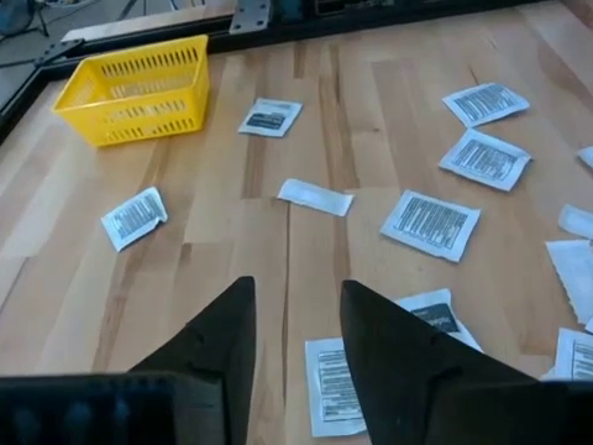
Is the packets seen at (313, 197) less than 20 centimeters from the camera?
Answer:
no
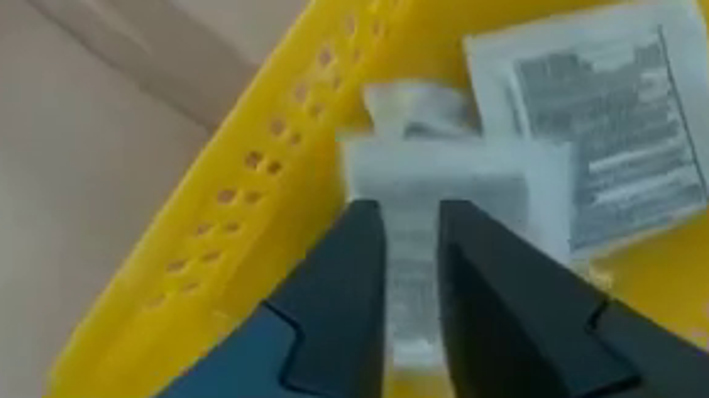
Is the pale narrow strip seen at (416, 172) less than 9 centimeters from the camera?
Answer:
no
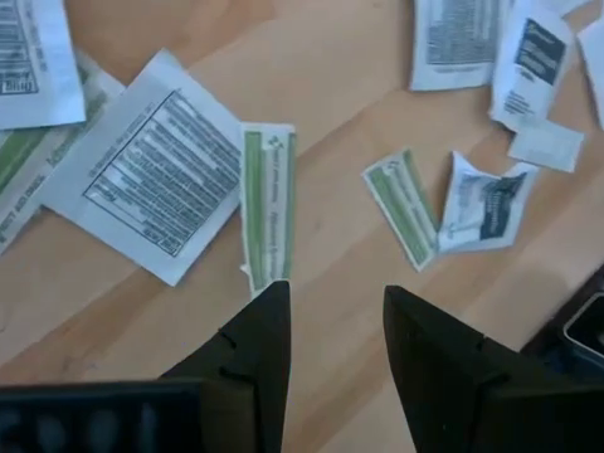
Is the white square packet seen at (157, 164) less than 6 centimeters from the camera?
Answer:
no
